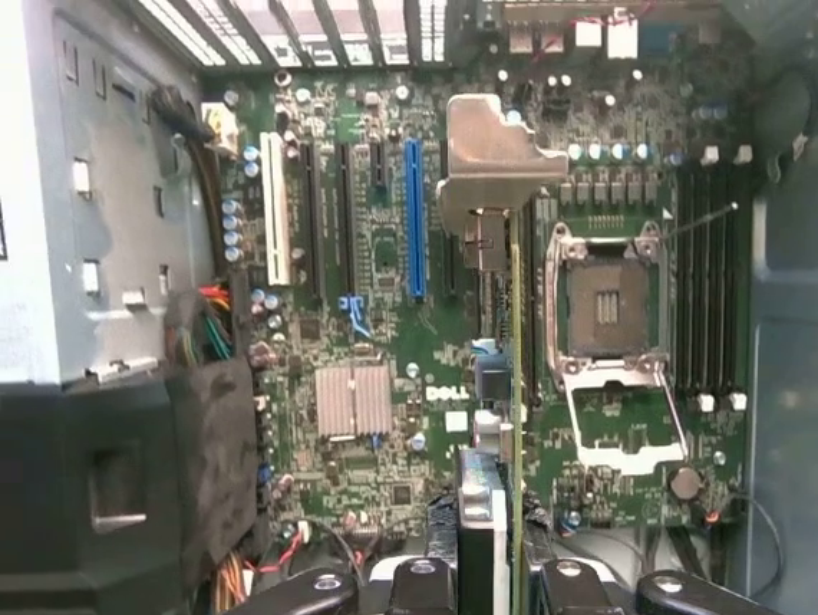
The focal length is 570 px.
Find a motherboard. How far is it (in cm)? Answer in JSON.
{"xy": [381, 359], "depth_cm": 34.5}
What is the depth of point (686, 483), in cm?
35.5
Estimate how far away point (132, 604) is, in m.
0.221
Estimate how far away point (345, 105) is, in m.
0.331
